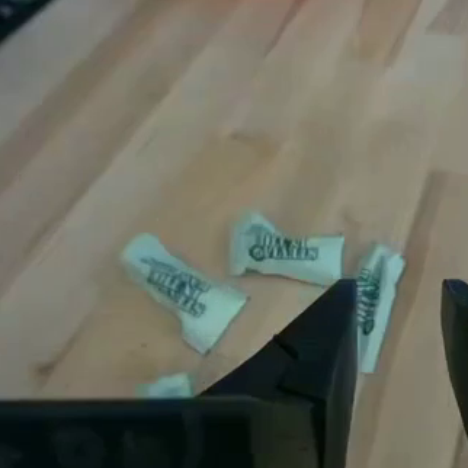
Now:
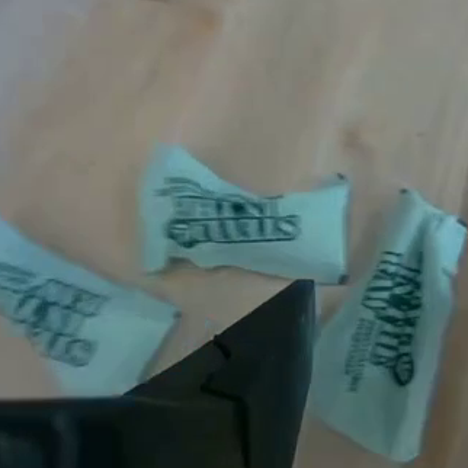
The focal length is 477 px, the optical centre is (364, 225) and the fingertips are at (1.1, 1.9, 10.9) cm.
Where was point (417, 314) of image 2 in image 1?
[376, 302]
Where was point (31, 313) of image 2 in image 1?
[175, 286]
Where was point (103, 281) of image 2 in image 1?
[208, 279]
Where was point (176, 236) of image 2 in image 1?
[254, 254]
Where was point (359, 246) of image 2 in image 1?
[348, 266]
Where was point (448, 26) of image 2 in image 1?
[401, 163]
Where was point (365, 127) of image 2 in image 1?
[353, 211]
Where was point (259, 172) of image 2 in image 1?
[295, 227]
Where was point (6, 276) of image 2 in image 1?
[163, 268]
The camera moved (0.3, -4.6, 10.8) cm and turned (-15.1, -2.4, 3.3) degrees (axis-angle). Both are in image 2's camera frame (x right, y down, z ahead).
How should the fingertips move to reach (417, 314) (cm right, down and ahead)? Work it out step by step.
In image 1: (376, 302)
Lens distortion: small
With the camera's turn undone = (376, 302) rotated by (15.1, 2.4, -3.3) degrees = (397, 174)
Shift in y = 174 - 314 = -140 px
Pixels from centre = 174 - 225 = -51 px
Depth = (focal length · move down - pixels from centre · move ahead) / shift = (477 · (-4.6) - (-51) · 10.8) / (-140) = (-2194.2 - (-550.8)) / (-140) = -1643.4 / (-140) = 11.7 cm
Right of the camera = (x - centre x) · depth / focal length = (417 - 364) · 11.7 / 477 = 1.3 cm
Down from the camera = (y - centre y) · depth / focal length = (314 - 225) · 11.7 / 477 = 2.2 cm
Offset = (right, down, depth) - fingertips = (1.3, 2.2, 11.7) - (1.1, 1.9, 10.9) = (0.2, 0.3, 0.8) cm
Would closing now pinch that exact spot? maybe
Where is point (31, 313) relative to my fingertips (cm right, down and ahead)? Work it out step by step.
In image 1: (175, 286)
Lens distortion: small
With the camera's turn undone = (175, 286) rotated by (15.1, 2.4, -3.3) degrees = (198, 170)
Shift in x = 198 - 31 = 167 px
Pixels from centre = 198 - 364 = -166 px
Depth = (focal length · move right - pixels from centre · move ahead) / shift = (477 · 0.3 - (-166) · 10.8) / 167 = (143.1 - (-1792.8)) / 167 = 1935.9 / 167 = 11.6 cm
Right of the camera = (x - centre x) · depth / focal length = (31 - 364) · 11.6 / 477 = -8.1 cm
Down from the camera = (y - centre y) · depth / focal length = (313 - 225) · 11.6 / 477 = 2.1 cm
Offset = (right, down, depth) - fingertips = (-8.1, 2.1, 11.6) - (1.1, 1.9, 10.9) = (-9.2, 0.2, 0.7) cm
Would closing now pinch that exact spot? no
